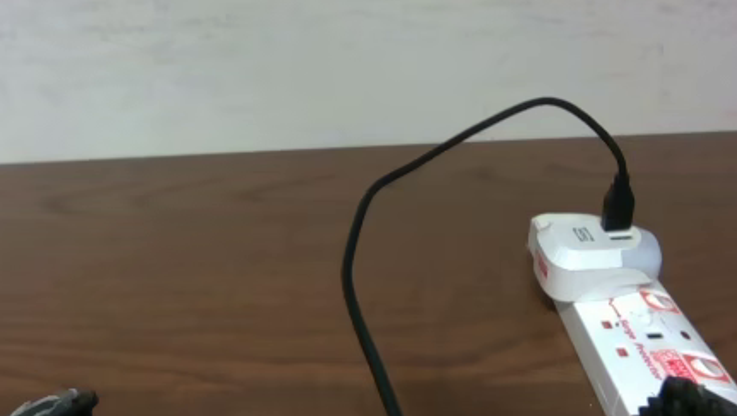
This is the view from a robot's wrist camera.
Need the camera-distance difference: the spot at (683, 21) minus the spot at (556, 240). Give it in cm. Answer: 23.3 cm
closest to cam between the spot at (125, 288) and the spot at (67, 52)? Answer: the spot at (125, 288)
How far back from the lens is the spot at (703, 192) (cm)? Answer: 49.9 cm
Okay, the spot at (45, 201) versus the spot at (170, 406): which one's closer to the camera? Answer: the spot at (170, 406)
What distance is there between the spot at (125, 288) and the spot at (170, 406) (cm)? Answer: 13.6 cm
The spot at (683, 21) from the spot at (45, 201), distance (cm)? Answer: 66.6 cm
